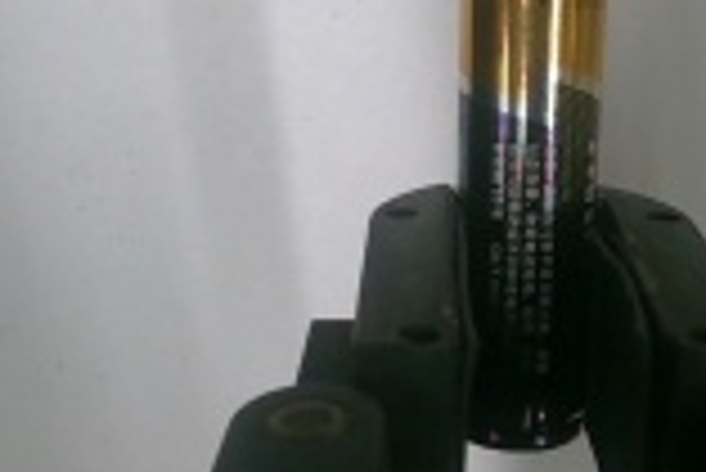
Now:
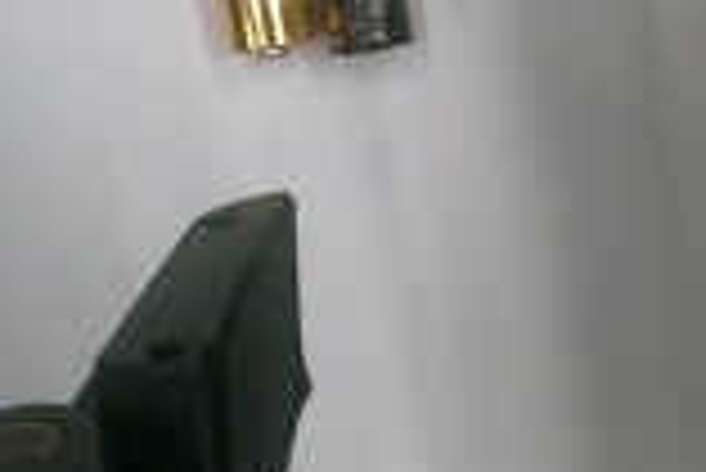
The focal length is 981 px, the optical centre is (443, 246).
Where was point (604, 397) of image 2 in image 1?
hidden
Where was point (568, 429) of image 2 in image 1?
hidden
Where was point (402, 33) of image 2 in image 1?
out of view
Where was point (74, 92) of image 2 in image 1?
out of view
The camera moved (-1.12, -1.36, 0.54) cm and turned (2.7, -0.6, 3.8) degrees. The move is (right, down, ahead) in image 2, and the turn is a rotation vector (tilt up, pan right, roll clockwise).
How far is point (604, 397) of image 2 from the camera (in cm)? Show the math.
Match in image 1: hidden, so can't triangulate
Depth by eye: about 18.6 cm
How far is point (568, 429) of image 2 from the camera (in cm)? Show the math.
Match in image 1: hidden, so can't triangulate
Depth by eye: about 18.7 cm
